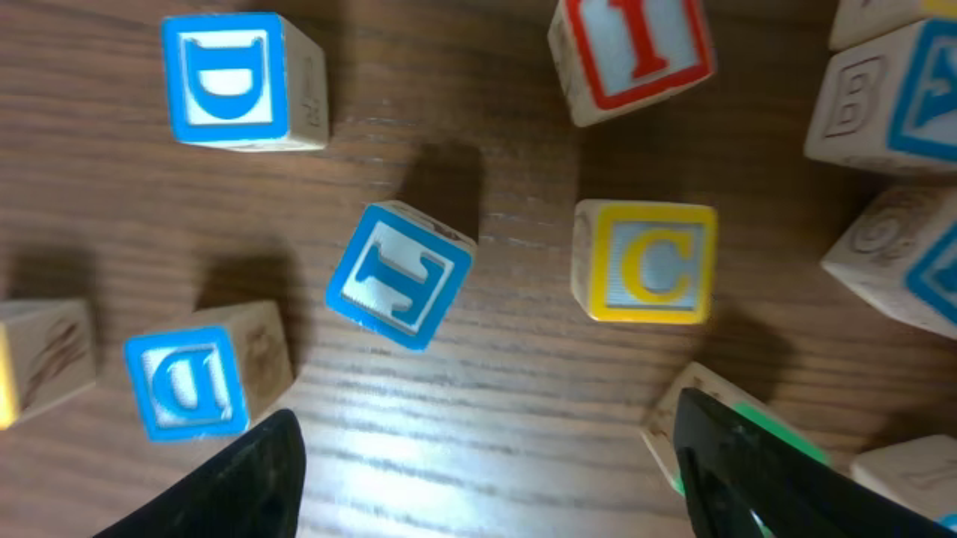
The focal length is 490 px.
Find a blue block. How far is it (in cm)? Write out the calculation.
Pixel: (399, 275)
Endpoints: (347, 248), (452, 301)
Size in the image = sqrt((452 - 347)^2 + (301 - 248)^2) = 118 px
True size ≈ 3.0 cm
Depth = focal length * true size / size in the image = 490 * 3.0 / 118 = 12.5 cm
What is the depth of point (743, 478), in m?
0.072
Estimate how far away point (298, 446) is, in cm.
9.5
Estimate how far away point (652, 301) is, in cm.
12.2
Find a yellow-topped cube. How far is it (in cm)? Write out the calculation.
Pixel: (643, 248)
Endpoints: (639, 321), (646, 201)
Size in the image = sqrt((646 - 639)^2 + (321 - 201)^2) = 120 px
True size ≈ 3.0 cm
Depth = focal length * true size / size in the image = 490 * 3.0 / 120 = 12.2 cm
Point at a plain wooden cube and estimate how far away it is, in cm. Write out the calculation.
Pixel: (48, 353)
Endpoints: (48, 301), (48, 407)
Size in the image = 407 - 301 = 106 px
True size ≈ 3.2 cm
Depth = focal length * true size / size in the image = 490 * 3.2 / 106 = 14.8 cm
